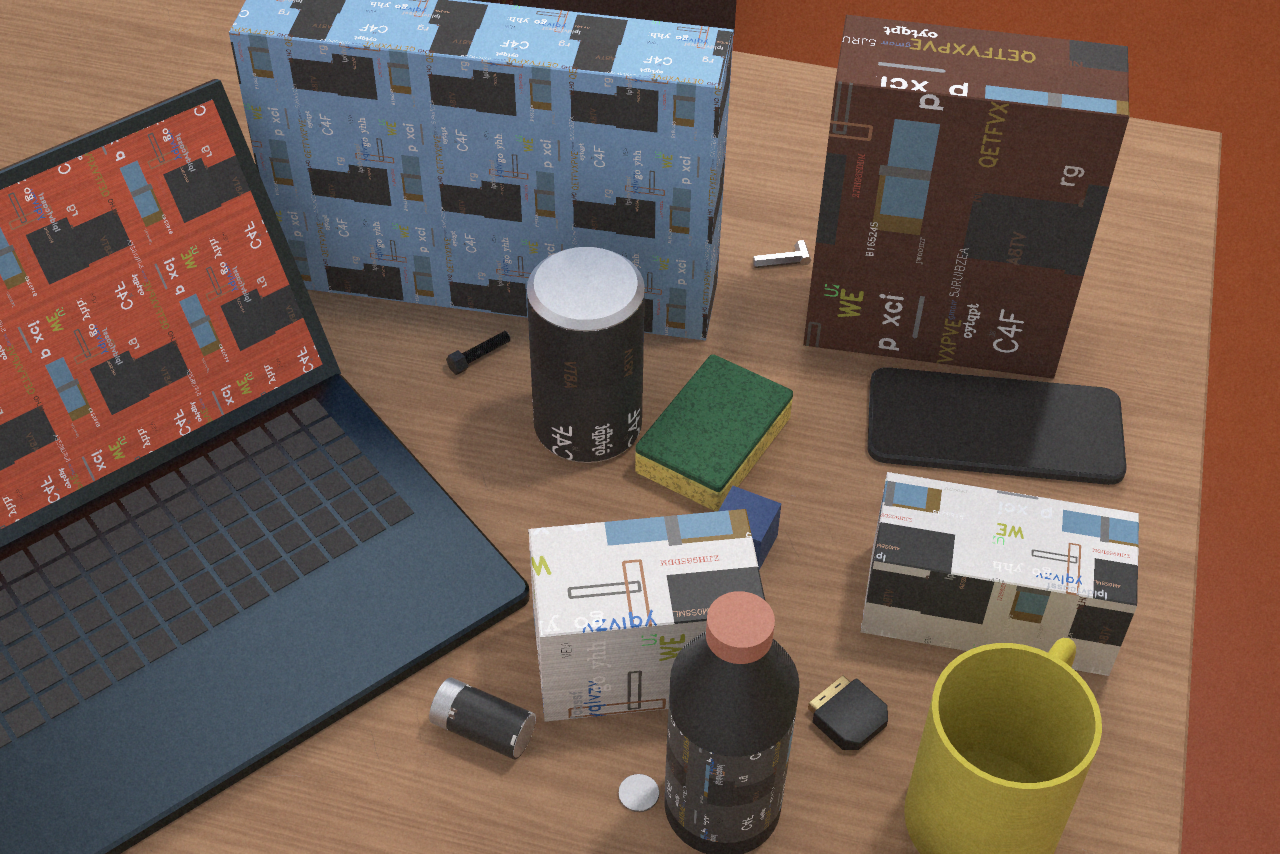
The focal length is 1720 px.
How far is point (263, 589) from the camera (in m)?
0.95
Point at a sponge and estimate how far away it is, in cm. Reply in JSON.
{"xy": [713, 431], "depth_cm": 101.8}
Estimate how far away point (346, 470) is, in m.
1.01
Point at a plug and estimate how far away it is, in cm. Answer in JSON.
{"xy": [849, 713], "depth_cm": 91.0}
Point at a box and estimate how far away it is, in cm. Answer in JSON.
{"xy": [962, 192], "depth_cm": 98.3}
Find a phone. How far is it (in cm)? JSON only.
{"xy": [996, 426], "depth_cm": 104.6}
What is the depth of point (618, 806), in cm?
88.5
